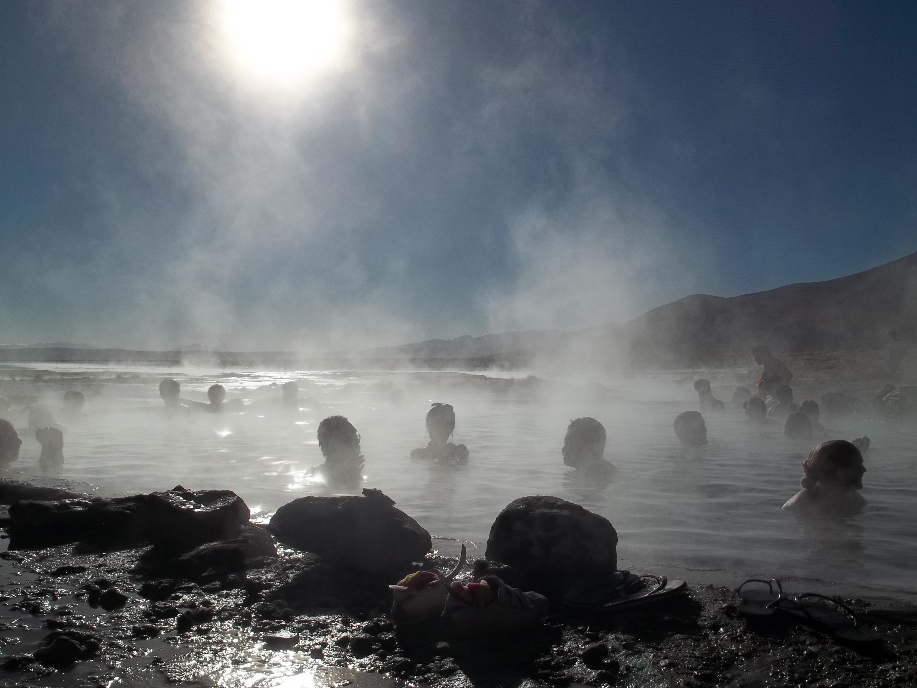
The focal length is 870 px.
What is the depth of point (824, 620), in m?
1.945
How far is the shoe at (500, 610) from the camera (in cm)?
204.0
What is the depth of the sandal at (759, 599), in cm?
211.0
